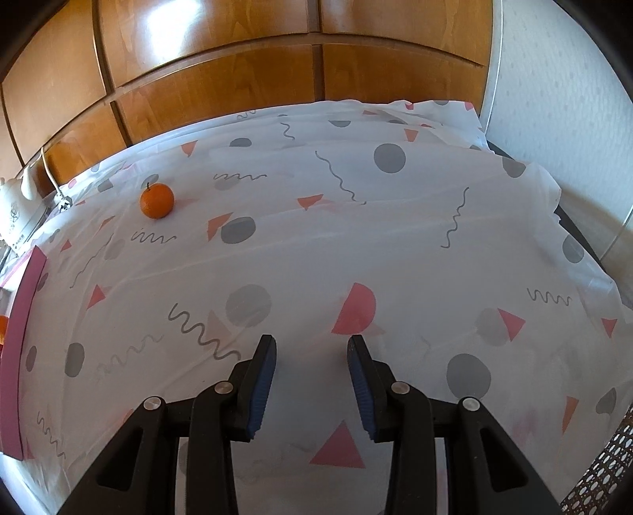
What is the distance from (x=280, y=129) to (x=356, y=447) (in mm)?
331

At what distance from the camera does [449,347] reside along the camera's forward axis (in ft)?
0.41

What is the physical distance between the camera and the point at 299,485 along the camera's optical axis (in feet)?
0.28

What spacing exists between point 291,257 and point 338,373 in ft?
0.29

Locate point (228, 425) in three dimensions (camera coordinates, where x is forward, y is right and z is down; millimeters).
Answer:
(62, -26, 46)

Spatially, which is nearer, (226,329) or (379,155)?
(226,329)

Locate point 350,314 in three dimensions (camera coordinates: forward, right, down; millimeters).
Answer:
(143, 23, 23)

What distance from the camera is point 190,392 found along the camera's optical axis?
0.12 meters

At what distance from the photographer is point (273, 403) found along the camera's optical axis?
113mm

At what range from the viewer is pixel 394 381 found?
8.2 centimetres

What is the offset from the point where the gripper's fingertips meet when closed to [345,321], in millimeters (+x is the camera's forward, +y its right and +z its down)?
(12, 19, -10)

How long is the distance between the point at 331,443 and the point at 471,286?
5.47 inches

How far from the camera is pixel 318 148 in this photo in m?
0.23

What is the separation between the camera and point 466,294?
0.478ft

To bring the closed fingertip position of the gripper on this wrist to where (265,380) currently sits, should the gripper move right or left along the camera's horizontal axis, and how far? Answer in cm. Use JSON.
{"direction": "left", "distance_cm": 2.0}

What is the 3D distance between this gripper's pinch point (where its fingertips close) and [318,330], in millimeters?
11

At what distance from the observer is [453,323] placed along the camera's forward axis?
0.13 meters

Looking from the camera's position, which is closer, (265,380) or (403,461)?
(403,461)

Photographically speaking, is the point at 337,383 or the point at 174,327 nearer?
the point at 337,383

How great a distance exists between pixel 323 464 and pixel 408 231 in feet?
0.56

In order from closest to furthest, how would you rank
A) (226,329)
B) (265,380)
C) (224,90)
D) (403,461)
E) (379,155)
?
(403,461)
(265,380)
(226,329)
(379,155)
(224,90)

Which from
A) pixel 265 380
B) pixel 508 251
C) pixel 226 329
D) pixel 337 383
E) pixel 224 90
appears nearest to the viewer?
pixel 265 380

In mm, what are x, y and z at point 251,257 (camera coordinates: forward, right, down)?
(176, -44, -14)

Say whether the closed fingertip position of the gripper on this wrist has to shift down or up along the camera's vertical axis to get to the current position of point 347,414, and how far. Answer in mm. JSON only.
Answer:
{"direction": "down", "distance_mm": 32}

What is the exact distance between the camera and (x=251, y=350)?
0.435 ft

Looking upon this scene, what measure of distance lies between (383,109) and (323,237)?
319 millimetres

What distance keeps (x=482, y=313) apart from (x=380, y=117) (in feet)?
1.18
